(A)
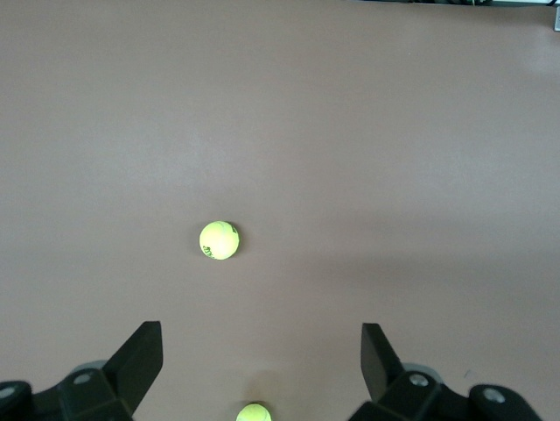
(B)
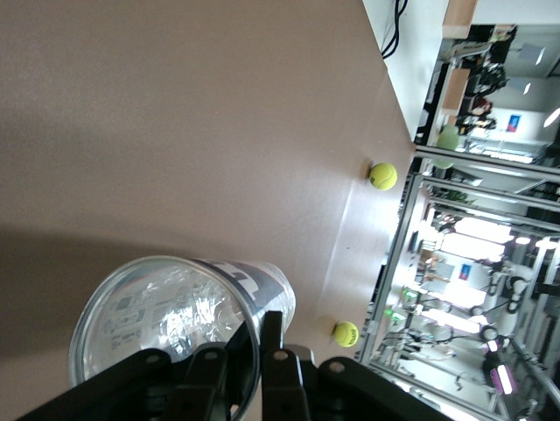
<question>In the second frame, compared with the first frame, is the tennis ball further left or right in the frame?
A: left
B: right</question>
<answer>B</answer>
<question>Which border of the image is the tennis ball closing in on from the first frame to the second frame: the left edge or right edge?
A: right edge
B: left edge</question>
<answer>A</answer>
